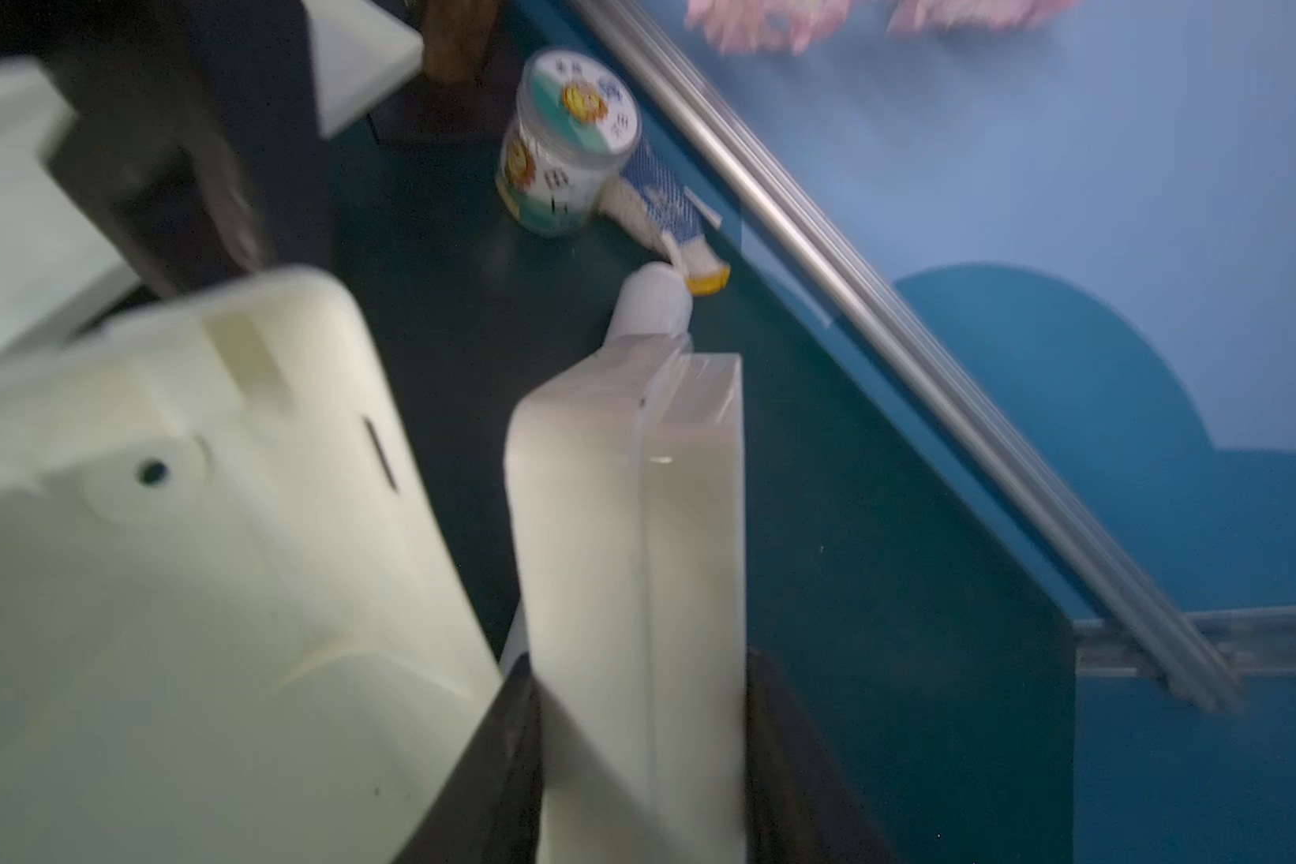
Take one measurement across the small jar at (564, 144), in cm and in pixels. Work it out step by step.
Physical span: about 8.0 cm
Edges: (508, 129), (625, 162)
Span in pixels = sqrt((625 - 508)^2 + (162 - 129)^2) = 122 px
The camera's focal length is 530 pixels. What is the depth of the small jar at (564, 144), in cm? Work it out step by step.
Depth = focal length * physical span / span in pixels = 530 * 8.0 / 122 = 34.8 cm
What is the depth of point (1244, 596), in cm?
43.2
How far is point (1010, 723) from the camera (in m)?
0.469
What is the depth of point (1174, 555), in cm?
44.8
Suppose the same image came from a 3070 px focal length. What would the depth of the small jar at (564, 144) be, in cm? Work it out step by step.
Depth = focal length * physical span / span in pixels = 3070 * 8.0 / 122 = 201.3 cm
